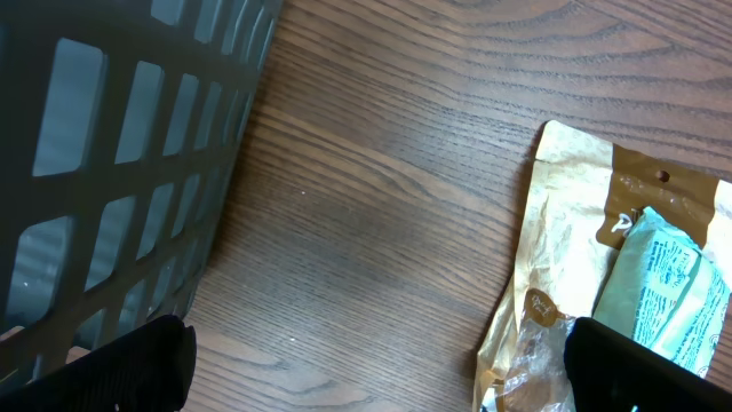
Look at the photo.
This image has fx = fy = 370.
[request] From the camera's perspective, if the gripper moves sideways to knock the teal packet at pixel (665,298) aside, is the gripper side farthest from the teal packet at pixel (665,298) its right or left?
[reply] left
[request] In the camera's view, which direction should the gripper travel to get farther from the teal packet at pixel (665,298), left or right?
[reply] left
